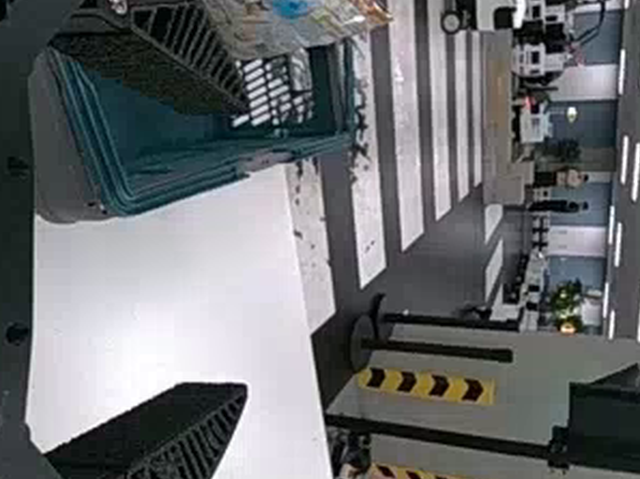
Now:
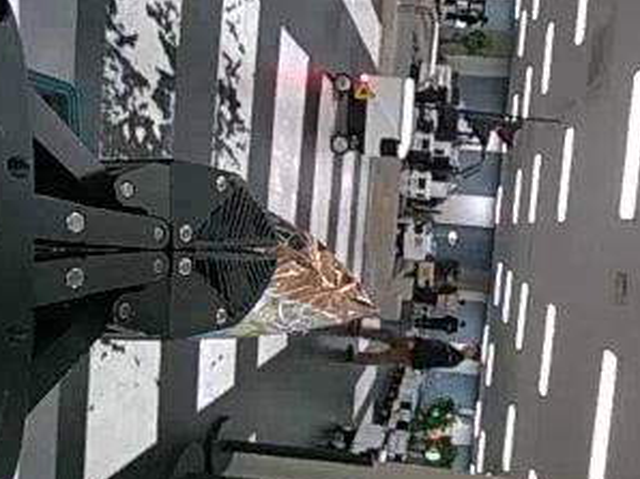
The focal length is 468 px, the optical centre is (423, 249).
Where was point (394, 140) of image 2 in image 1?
[508, 8]
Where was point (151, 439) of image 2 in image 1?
[331, 310]
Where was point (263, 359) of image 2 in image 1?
[406, 244]
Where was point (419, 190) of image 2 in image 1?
[533, 65]
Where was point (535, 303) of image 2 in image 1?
out of view
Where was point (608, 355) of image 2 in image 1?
out of view
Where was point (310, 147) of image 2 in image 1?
[422, 31]
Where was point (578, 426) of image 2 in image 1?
out of view
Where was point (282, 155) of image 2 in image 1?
[399, 42]
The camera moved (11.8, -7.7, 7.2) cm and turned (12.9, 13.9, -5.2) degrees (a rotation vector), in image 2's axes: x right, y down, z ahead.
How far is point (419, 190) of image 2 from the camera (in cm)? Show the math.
In image 1: (533, 65)
Lens distortion: small
Corrected for the turn = (533, 65) rotated by (-12.9, -13.9, 5.2) degrees = (425, 187)
Parallax in x = 425 - 419 = 6 px, too small to triangulate
Depth ≈ 931.8 cm
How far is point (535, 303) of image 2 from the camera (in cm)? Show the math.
In image 1: out of view, so can't triangulate
Depth ≈ 760.4 cm
